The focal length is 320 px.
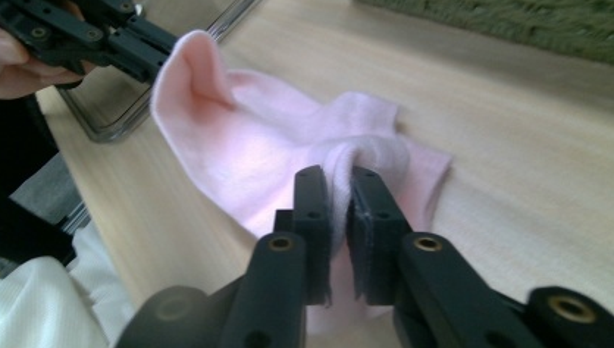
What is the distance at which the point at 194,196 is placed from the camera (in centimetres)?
19.0

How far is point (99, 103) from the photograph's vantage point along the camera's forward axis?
0.279m

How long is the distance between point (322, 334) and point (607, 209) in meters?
0.110

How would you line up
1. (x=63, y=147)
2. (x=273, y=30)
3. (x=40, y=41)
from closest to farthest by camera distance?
(x=40, y=41) < (x=273, y=30) < (x=63, y=147)

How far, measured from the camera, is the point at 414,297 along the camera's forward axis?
6.1cm

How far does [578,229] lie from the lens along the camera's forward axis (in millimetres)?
113

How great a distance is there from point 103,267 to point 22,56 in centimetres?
20.2

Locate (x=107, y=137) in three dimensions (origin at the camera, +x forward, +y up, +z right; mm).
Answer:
(239, 28, -150)

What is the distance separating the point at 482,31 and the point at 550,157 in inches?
2.99

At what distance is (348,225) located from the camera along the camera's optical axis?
3.51 inches

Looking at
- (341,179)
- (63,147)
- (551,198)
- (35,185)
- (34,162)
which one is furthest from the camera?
(35,185)

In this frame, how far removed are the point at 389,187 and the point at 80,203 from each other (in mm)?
1486

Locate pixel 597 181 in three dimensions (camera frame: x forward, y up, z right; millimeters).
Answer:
(117, -3, 107)

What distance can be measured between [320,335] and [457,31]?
16.5 cm

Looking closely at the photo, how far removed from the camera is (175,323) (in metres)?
0.052

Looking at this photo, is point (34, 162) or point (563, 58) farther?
point (34, 162)

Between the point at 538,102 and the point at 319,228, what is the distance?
12.5cm

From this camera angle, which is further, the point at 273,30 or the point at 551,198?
the point at 273,30

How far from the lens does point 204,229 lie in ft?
0.576

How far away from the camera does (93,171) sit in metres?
0.240

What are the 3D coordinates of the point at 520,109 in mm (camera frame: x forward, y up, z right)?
(140, 29, 94)

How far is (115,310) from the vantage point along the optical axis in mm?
271

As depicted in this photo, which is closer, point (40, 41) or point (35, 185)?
point (40, 41)
